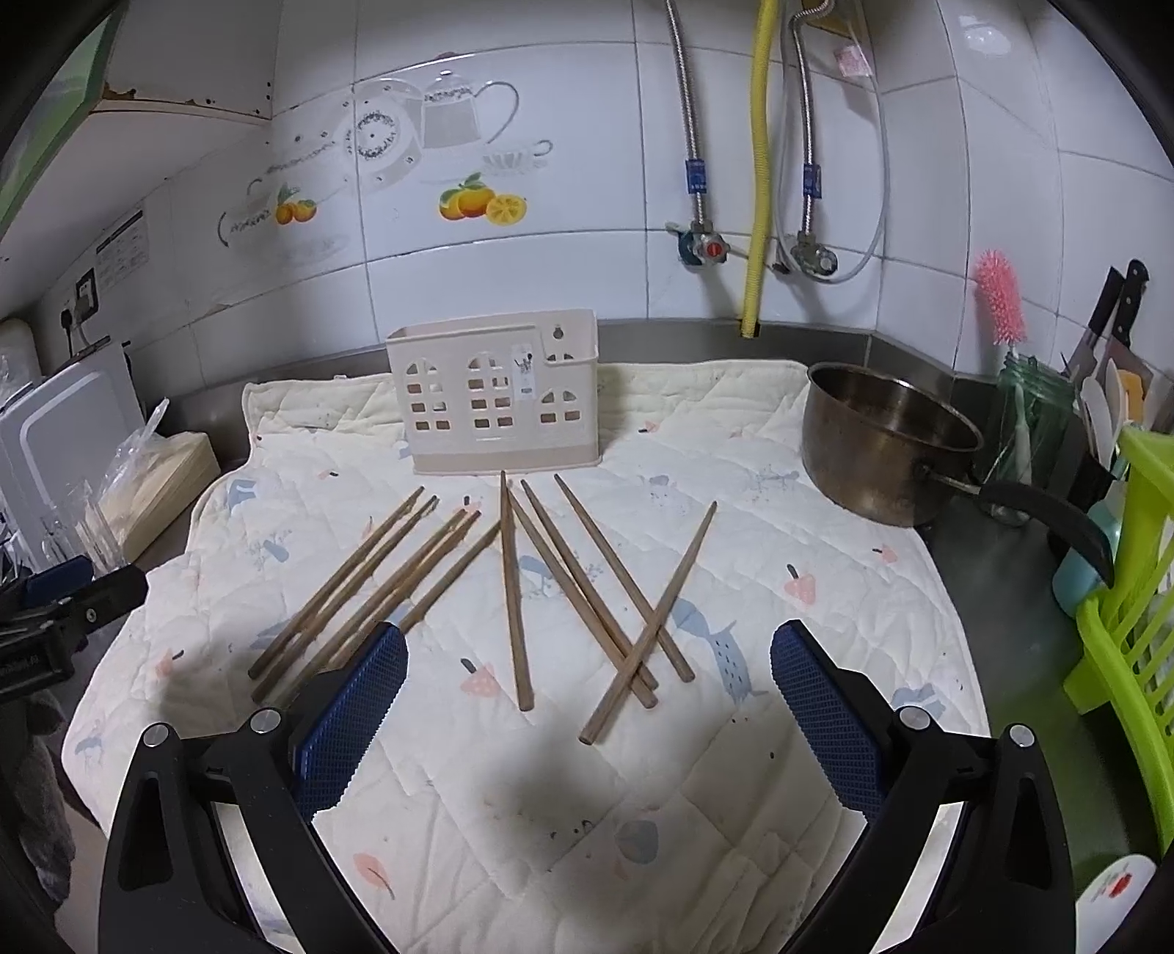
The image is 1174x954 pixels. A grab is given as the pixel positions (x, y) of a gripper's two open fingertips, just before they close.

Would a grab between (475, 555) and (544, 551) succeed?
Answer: Yes

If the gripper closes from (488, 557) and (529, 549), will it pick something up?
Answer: Yes

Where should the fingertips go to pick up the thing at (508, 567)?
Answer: [[488, 550], [528, 545]]

